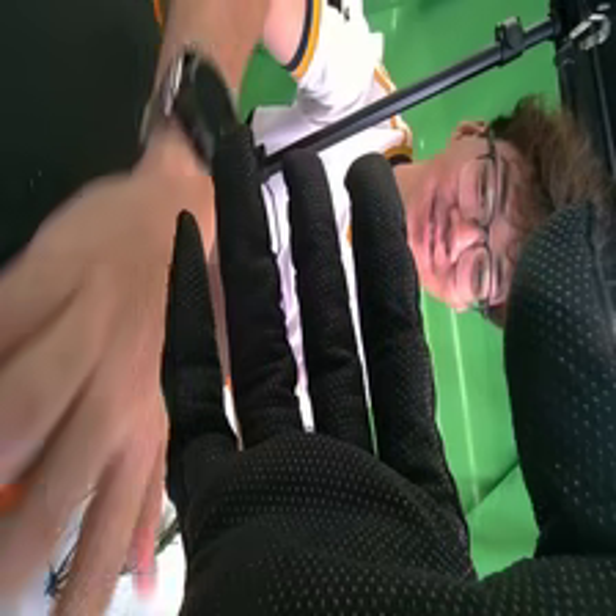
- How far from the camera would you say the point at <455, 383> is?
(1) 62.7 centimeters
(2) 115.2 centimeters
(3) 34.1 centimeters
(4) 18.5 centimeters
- (2)
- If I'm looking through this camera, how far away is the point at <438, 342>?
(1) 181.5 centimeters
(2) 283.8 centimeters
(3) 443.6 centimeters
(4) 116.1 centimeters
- (4)
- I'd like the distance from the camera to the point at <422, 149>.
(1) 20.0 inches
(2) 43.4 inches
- (2)
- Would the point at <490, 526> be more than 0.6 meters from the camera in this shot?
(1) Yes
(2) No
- (1)
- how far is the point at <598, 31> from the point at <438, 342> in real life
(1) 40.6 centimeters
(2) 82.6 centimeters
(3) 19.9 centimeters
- (2)
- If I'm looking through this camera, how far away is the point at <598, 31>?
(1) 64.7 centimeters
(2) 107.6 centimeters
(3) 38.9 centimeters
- (3)
